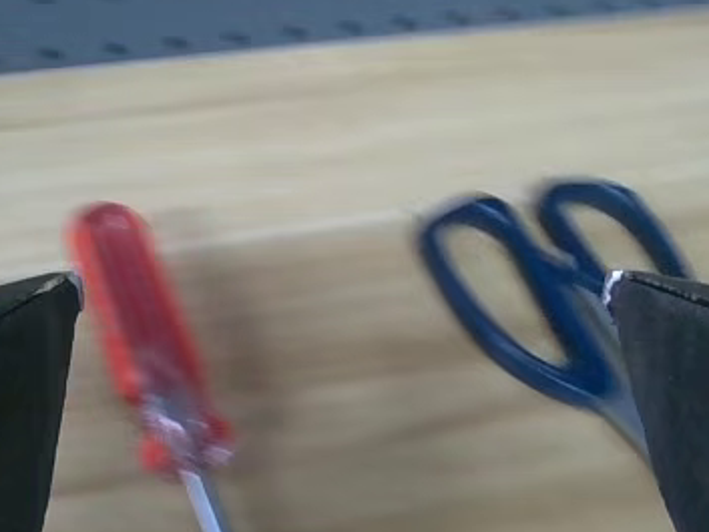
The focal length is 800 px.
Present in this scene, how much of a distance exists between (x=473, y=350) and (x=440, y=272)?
1.07 inches

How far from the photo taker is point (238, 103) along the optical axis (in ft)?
0.953

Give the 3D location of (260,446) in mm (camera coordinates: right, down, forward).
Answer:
(-25, 47, 208)

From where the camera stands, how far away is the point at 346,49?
32.2 cm

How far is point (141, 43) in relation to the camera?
0.296m

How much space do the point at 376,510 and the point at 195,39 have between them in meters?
0.193

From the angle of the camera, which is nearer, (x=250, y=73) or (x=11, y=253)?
(x=11, y=253)

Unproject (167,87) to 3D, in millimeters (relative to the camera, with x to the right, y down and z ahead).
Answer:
(-71, -67, 291)

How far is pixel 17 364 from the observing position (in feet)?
0.265

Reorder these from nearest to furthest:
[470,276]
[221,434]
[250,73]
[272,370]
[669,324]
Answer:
[669,324], [221,434], [272,370], [470,276], [250,73]

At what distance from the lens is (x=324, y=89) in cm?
30.3

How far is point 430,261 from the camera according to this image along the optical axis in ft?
0.828

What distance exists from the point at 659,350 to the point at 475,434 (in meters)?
0.126

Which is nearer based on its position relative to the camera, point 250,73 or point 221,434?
point 221,434

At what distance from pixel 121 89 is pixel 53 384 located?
21.7 cm

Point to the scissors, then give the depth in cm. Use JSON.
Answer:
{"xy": [545, 292], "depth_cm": 24.9}

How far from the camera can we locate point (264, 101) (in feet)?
0.962

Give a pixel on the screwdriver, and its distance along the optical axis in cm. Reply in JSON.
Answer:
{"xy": [143, 338], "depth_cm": 20.4}

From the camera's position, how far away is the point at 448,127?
0.298 meters
